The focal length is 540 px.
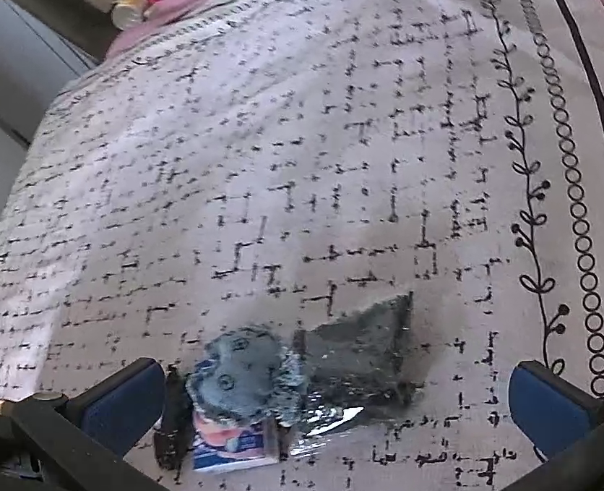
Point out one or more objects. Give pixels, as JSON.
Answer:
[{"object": "vine-and-ring band", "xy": [571, 205]}]

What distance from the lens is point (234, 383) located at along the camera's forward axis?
0.943 feet

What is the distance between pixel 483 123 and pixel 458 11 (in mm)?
138

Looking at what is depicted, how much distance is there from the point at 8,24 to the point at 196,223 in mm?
1311

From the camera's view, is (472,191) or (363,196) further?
(363,196)

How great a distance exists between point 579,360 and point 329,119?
0.261 metres

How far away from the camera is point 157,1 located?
887 millimetres

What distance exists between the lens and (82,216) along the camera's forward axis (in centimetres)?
57.4

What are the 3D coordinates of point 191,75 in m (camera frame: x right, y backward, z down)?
(-0.130, -0.594, -0.195)

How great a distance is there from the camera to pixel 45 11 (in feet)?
2.698

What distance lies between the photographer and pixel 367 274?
0.329 m

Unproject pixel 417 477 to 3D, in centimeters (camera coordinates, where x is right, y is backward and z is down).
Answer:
(5.7, -25.4, 11.9)

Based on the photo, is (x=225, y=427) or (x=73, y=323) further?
(x=73, y=323)

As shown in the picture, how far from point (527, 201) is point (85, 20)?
86.3 centimetres

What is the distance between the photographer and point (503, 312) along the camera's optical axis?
273mm

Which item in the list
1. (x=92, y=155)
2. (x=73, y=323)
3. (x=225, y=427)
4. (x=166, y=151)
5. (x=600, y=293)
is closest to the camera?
(x=600, y=293)

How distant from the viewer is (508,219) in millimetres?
297

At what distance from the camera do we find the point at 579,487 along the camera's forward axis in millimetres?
60
